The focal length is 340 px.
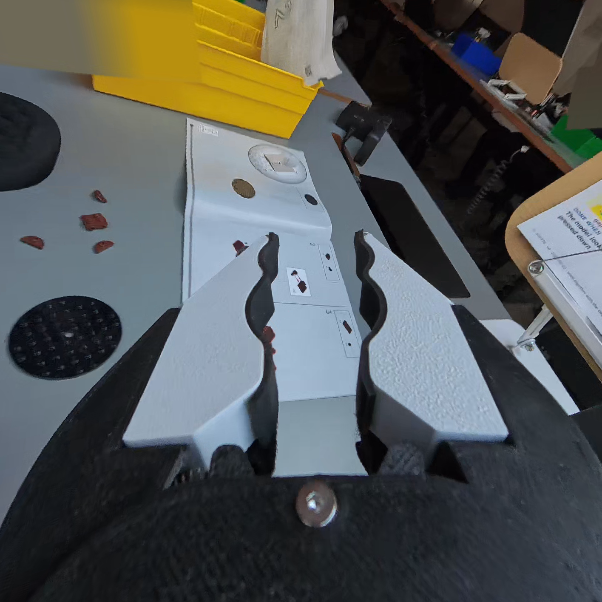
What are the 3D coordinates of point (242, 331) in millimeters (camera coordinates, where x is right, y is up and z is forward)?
(-15, -7, 88)

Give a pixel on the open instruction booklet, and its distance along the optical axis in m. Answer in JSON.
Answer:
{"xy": [258, 211], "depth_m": 0.392}

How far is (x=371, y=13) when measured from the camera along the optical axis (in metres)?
3.287

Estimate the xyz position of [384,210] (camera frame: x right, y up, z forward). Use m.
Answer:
(0.135, 0.147, 0.528)

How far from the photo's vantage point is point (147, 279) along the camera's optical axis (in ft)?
0.999

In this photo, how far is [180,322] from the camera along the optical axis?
92mm

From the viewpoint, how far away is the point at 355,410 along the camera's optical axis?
31.1 cm

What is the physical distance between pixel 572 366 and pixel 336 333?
1.054 m

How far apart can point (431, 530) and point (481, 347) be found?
4.4 centimetres

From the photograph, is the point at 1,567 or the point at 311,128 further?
the point at 311,128

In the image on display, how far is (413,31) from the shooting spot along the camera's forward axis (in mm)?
1954

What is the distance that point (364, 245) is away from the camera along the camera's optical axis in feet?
0.392

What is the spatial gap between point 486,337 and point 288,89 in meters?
0.481

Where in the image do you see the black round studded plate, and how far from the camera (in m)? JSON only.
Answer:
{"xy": [64, 336], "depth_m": 0.254}

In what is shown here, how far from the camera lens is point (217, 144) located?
1.468ft

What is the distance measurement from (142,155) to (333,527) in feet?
1.399

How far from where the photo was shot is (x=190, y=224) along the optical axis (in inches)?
13.95

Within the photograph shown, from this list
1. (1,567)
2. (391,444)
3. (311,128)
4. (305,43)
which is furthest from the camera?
(311,128)

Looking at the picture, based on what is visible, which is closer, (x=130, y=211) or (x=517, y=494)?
(x=517, y=494)
